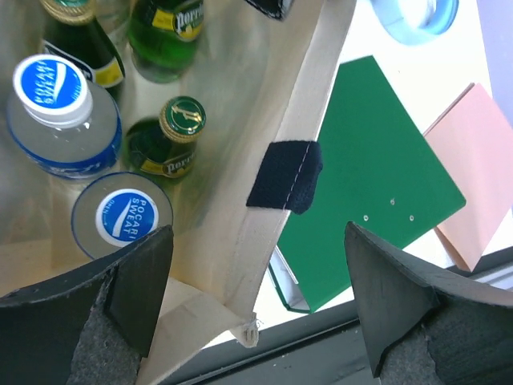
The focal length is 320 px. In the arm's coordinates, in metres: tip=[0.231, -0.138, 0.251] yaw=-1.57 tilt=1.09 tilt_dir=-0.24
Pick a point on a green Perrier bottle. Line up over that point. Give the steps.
Green Perrier bottle: at (164, 30)
Spot straight below the gripper: (254, 233)
Offset right in the image ≈ -0.033 m
Offset up in the image ≈ 0.182 m
Image right, in the arm's axes = (cos(yaw), sin(yaw)) = (cos(-1.57), sin(-1.57)) = (0.001, -1.000)
Image up, in the arm's axes = (-sin(yaw), cos(yaw)) = (1.000, 0.001)
Move = offset right · image right + offset up · image up = -0.033 · (0.001, -1.000) + 0.182 · (1.000, 0.001) = (0.182, 0.033) m
New position = tip + move = (0.231, -0.138) + (0.182, 0.033) = (0.413, -0.105) m
Distance to move = √(0.182² + 0.033²) = 0.185 m
Lined up before the move (within 0.02 m)? 0.185 ≥ 0.02, so no
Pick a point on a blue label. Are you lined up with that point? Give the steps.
Blue label: at (50, 83)
Spot straight below the gripper: (254, 233)
Offset right in the image ≈ -0.094 m
Offset up in the image ≈ 0.070 m
Image right, in the arm's axes = (cos(yaw), sin(yaw)) = (cos(-1.57), sin(-1.57)) = (0.001, -1.000)
Image up, in the arm's axes = (-sin(yaw), cos(yaw)) = (1.000, 0.001)
Move = offset right · image right + offset up · image up = -0.094 · (0.001, -1.000) + 0.070 · (1.000, 0.001) = (0.070, 0.094) m
New position = tip + move = (0.231, -0.138) + (0.070, 0.094) = (0.301, -0.044) m
Distance to move = √(0.070² + 0.094²) = 0.117 m
Lined up (within 0.02 m)? 0.117 ≥ 0.02, so no
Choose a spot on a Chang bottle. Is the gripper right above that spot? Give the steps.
Chang bottle: at (74, 36)
Spot straight below the gripper: (254, 233)
Offset right in the image ≈ -0.094 m
Offset up in the image ≈ 0.126 m
Image right, in the arm's axes = (cos(yaw), sin(yaw)) = (cos(-1.57), sin(-1.57)) = (0.001, -1.000)
Image up, in the arm's axes = (-sin(yaw), cos(yaw)) = (1.000, 0.001)
Move = offset right · image right + offset up · image up = -0.094 · (0.001, -1.000) + 0.126 · (1.000, 0.001) = (0.126, 0.094) m
New position = tip + move = (0.231, -0.138) + (0.126, 0.094) = (0.357, -0.044) m
Distance to move = √(0.126² + 0.094²) = 0.157 m
Lined up (within 0.02 m)? 0.157 ≥ 0.02, so no
